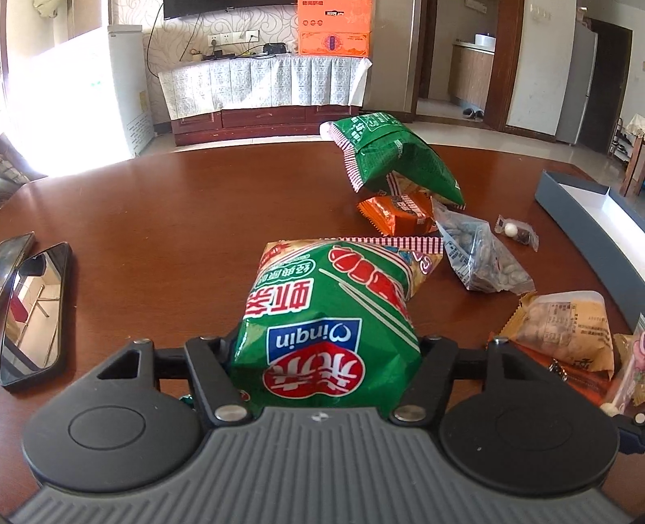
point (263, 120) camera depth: 173 cm
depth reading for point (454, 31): 269 cm
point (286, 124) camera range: 177 cm
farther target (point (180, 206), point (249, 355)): Point (180, 206)
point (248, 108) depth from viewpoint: 166 cm
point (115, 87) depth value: 120 cm
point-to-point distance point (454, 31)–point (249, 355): 423 cm
